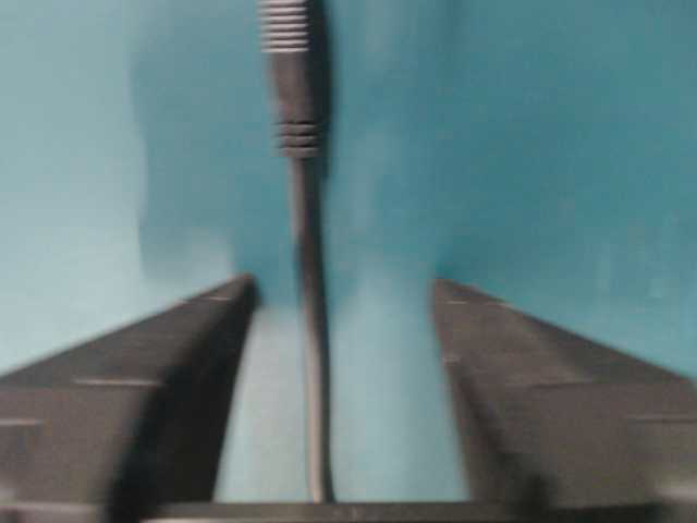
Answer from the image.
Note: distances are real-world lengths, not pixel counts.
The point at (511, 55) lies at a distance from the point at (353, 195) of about 4.5 centimeters.
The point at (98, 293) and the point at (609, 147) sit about 12.2 centimeters from each other.
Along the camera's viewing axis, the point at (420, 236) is 16.3 centimeters out.
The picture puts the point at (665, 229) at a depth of 16.0 centimeters.
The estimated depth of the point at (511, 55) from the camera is 14.6 centimeters.
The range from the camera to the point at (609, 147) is 15.3 centimeters.
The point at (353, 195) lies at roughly 15.9 centimeters from the camera.
